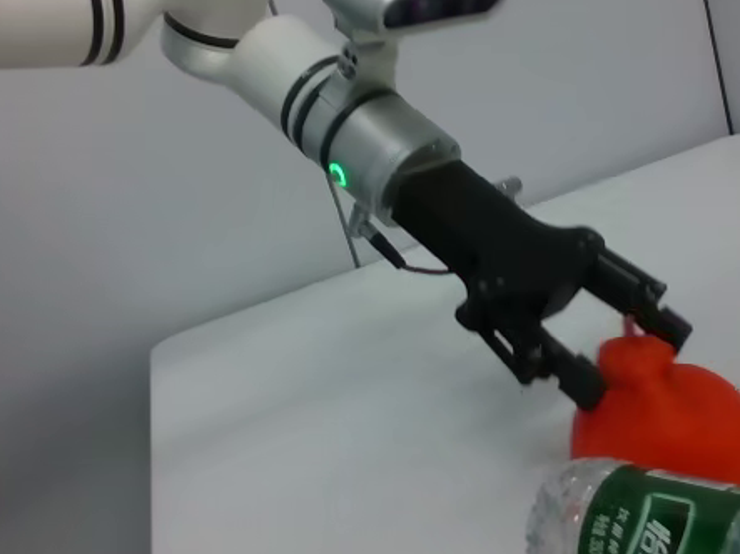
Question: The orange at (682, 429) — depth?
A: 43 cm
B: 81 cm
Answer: A

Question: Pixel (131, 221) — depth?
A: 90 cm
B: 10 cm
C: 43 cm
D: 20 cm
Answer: A

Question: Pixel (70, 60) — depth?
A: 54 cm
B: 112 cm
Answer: A

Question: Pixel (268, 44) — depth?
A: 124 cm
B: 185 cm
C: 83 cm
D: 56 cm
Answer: D

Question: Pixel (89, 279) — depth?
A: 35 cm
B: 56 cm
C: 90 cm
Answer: C

